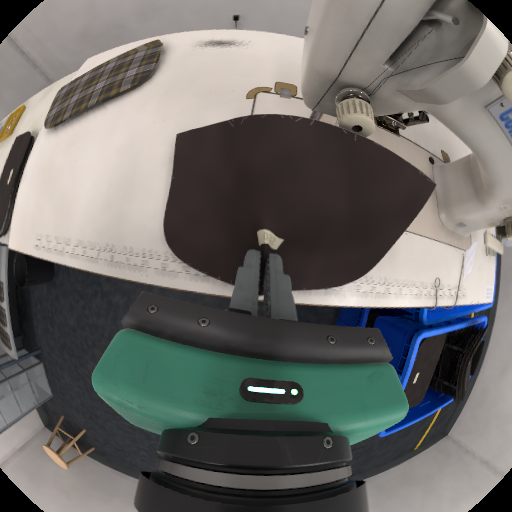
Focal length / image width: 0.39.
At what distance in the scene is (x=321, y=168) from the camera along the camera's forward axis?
11.5 cm

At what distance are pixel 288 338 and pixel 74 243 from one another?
0.977 ft

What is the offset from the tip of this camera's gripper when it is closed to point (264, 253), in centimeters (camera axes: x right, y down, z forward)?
(0.1, -0.7, -1.2)

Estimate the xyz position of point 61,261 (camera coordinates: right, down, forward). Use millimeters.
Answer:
(-284, 8, 194)

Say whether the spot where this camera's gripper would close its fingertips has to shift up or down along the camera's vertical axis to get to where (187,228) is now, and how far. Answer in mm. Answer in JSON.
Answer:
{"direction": "up", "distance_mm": 34}

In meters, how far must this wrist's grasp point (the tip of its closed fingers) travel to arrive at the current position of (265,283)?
0.027

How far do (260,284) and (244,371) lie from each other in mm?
99

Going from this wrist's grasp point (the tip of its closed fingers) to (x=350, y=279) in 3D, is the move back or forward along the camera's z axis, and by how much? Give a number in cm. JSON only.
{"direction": "forward", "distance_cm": 3.3}

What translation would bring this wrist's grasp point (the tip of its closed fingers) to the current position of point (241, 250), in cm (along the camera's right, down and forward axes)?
(-1.9, -1.0, 2.2)

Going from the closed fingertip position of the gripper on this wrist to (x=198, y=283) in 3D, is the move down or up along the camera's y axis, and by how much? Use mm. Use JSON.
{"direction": "down", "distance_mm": 25}

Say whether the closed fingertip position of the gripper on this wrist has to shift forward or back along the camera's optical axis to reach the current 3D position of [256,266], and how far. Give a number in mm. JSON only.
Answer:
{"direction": "back", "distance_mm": 27}

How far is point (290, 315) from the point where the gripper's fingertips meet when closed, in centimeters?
7.2

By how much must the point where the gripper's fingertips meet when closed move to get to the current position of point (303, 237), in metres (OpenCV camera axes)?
(0.035, -0.021, 0.002)

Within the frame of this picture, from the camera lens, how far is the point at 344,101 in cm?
8.9

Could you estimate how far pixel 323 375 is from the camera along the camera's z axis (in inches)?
2.18

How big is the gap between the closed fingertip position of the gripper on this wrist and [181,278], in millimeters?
99

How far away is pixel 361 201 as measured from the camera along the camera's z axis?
0.129 m

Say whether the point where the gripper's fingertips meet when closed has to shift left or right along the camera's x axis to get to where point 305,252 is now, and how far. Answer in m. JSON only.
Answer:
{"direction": "right", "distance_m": 0.040}

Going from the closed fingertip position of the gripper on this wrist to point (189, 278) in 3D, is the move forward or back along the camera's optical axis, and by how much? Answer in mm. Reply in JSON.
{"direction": "forward", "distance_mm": 44}

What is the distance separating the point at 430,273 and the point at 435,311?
0.515 meters
